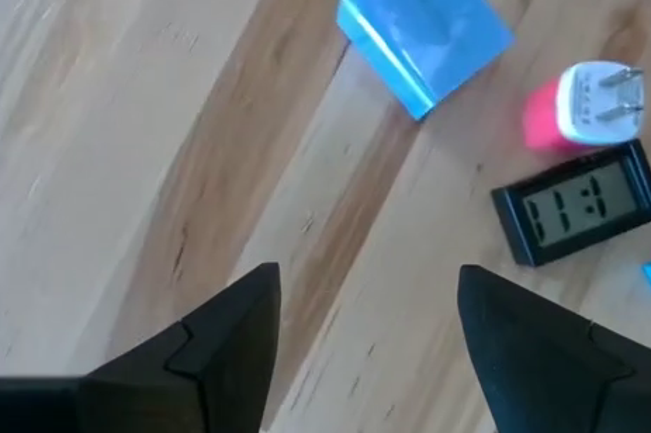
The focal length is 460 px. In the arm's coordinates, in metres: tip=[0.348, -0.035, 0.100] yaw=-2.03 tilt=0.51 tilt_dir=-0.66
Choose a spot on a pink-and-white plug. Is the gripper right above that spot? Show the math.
Pink-and-white plug: at (587, 106)
Where the gripper would land: (328, 287)
Gap right in the picture ≈ 0.091 m
Gap up in the picture ≈ 0.066 m
Picture right, in the arm's axes = (cos(yaw), sin(yaw)) = (cos(-2.03), sin(-2.03)) = (-0.443, -0.896)
Picture up, in the arm's axes = (-sin(yaw), cos(yaw)) = (0.896, -0.443)
Move = gap right × picture right + gap up × picture up = 0.091 × (-0.443, -0.896) + 0.066 × (0.896, -0.443) = (0.019, -0.111) m
Target = tip + move = (0.348, -0.035) + (0.019, -0.111) = (0.367, -0.146) m
Length of the move = √(0.019² + (-0.111)²) = 0.113 m
Lined up (within 0.02 m)? 0.113 ≥ 0.02, so no
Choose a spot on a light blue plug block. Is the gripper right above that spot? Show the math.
Light blue plug block: at (422, 28)
Where the gripper would land: (328, 287)
Gap right in the picture ≈ 0.031 m
Gap up in the picture ≈ 0.097 m
Picture right, in the arm's axes = (cos(yaw), sin(yaw)) = (cos(-2.03), sin(-2.03)) = (-0.443, -0.896)
Picture up, in the arm's axes = (-sin(yaw), cos(yaw)) = (0.896, -0.443)
Move = gap right × picture right + gap up × picture up = 0.031 × (-0.443, -0.896) + 0.097 × (0.896, -0.443) = (0.073, -0.071) m
Target = tip + move = (0.348, -0.035) + (0.073, -0.071) = (0.421, -0.106) m
Length of the move = √(0.073² + (-0.071)²) = 0.102 m
Lined up (within 0.02 m)? 0.102 ≥ 0.02, so no
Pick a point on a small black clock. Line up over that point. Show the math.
Small black clock: at (579, 205)
Where the gripper would land: (328, 287)
Gap right in the picture ≈ 0.103 m
Gap up in the picture ≈ 0.033 m
Picture right, in the arm's axes = (cos(yaw), sin(yaw)) = (cos(-2.03), sin(-2.03)) = (-0.443, -0.896)
Picture up, in the arm's axes = (-sin(yaw), cos(yaw)) = (0.896, -0.443)
Move = gap right × picture right + gap up × picture up = 0.103 × (-0.443, -0.896) + 0.033 × (0.896, -0.443) = (-0.016, -0.107) m
Target = tip + move = (0.348, -0.035) + (-0.016, -0.107) = (0.332, -0.142) m
Length of the move = √((-0.016)² + (-0.107)²) = 0.108 m
Lined up to begin with (within 0.02 m)? 0.108 ≥ 0.02, so no
